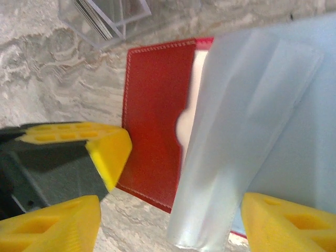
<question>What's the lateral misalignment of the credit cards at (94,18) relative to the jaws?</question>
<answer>Probably 1.9 inches left.</answer>
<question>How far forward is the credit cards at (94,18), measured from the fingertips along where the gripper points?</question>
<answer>The credit cards at (94,18) is 3.2 inches ahead.</answer>
